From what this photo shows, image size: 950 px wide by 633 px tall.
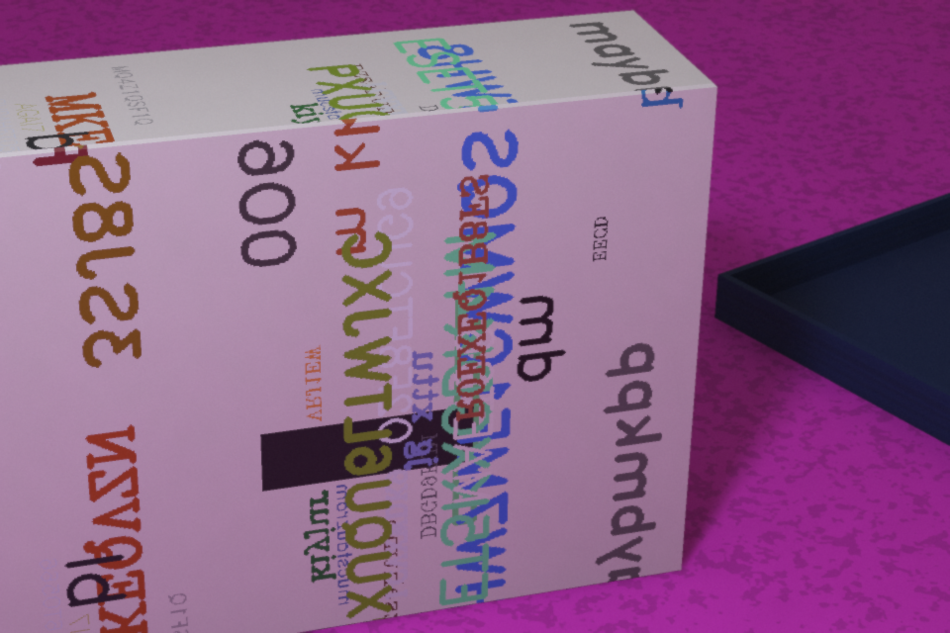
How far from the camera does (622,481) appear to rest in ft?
1.99

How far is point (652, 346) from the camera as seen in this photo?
1.933ft

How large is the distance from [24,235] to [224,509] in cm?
9.9

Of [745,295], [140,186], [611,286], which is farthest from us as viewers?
[745,295]

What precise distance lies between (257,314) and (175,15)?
538 millimetres

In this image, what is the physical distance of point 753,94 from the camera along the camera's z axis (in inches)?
38.35

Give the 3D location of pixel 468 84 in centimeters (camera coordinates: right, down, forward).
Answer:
(-0.2, -6.1, 55.4)

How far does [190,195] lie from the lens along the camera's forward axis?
527mm

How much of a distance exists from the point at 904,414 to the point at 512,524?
17.3 centimetres

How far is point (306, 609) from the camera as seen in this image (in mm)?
595

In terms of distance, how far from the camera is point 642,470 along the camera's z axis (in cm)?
60.8

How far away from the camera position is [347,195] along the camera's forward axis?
1.773 feet

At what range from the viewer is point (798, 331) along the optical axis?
29.17 inches

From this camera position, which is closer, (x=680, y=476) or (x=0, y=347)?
(x=0, y=347)

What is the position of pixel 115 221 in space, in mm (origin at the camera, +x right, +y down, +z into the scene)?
(-89, -24, 525)

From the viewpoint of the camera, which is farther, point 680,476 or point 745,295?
point 745,295

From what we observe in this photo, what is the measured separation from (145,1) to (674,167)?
567mm

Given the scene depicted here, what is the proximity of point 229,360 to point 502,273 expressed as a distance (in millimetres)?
76

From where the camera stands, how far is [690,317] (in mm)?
589

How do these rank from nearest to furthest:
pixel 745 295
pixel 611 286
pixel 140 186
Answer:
pixel 140 186
pixel 611 286
pixel 745 295

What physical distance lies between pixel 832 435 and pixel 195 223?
262 millimetres

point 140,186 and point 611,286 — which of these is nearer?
point 140,186

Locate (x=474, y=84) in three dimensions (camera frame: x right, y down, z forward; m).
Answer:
(0.000, -0.061, 0.554)
